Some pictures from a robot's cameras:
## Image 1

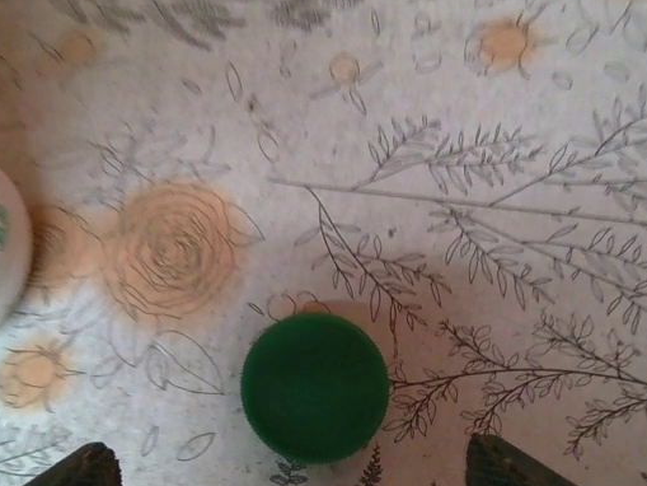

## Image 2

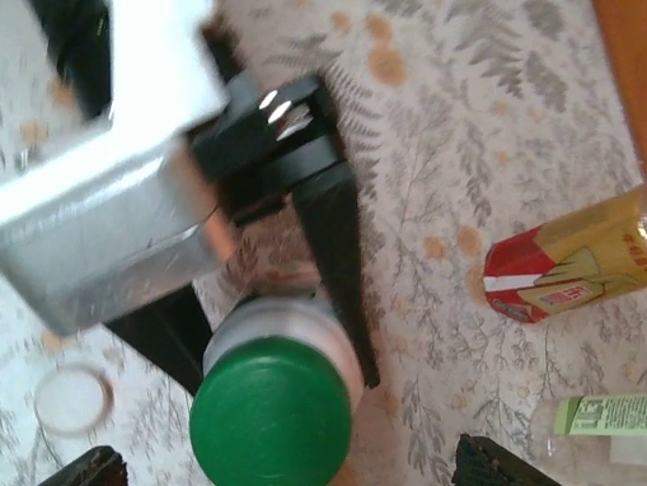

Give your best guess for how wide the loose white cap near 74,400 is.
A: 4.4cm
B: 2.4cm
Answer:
A
